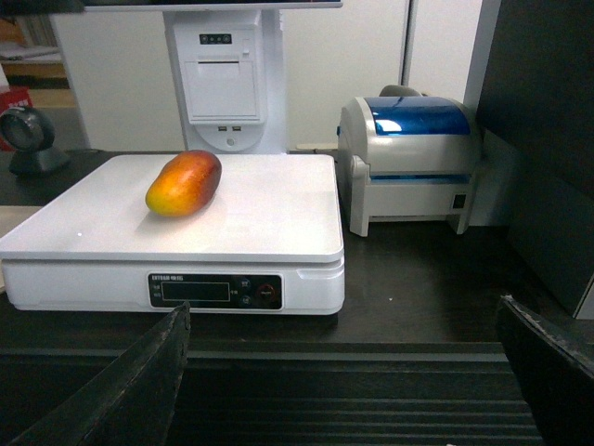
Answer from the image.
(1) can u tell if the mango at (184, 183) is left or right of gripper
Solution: left
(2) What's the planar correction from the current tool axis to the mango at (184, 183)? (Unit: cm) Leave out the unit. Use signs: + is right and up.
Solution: -13.9, -8.5
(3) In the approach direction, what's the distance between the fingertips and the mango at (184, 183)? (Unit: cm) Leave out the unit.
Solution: 29.0
